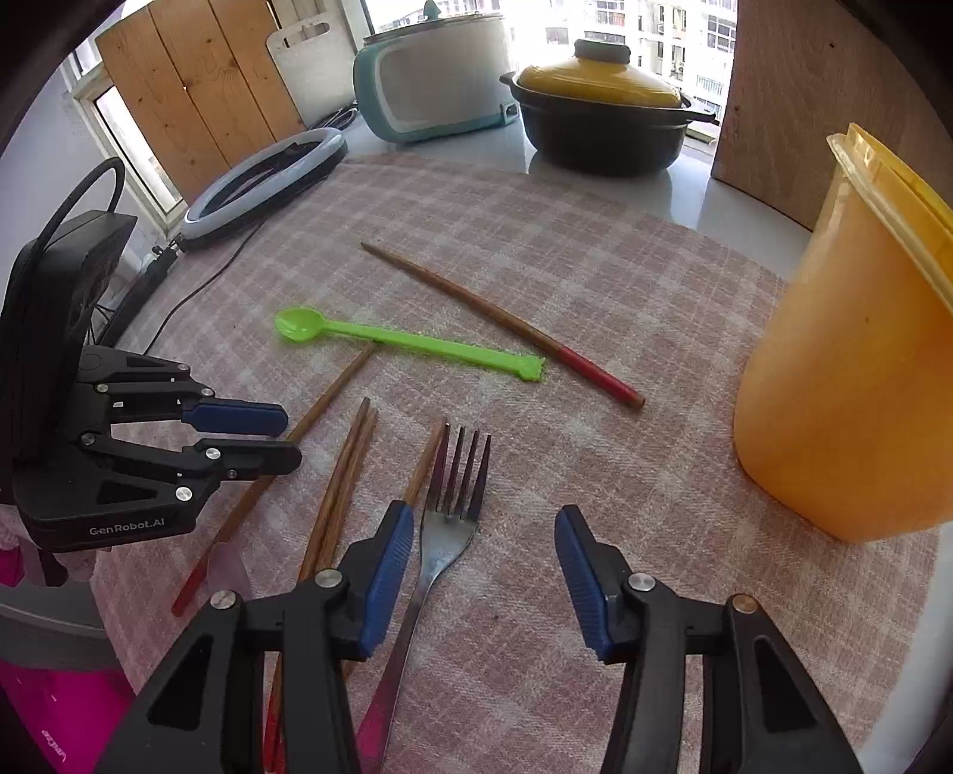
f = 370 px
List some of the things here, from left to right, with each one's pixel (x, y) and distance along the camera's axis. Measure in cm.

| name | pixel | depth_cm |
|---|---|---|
| white ring light | [196, 225] | 29.2 |
| wooden chopstick | [249, 499] | 17.0 |
| green plastic spoon | [299, 324] | 21.1 |
| wooden chopstick | [326, 529] | 15.6 |
| wooden chopstick | [414, 486] | 16.2 |
| metal fork | [445, 533] | 15.0 |
| black pot | [599, 138] | 21.5 |

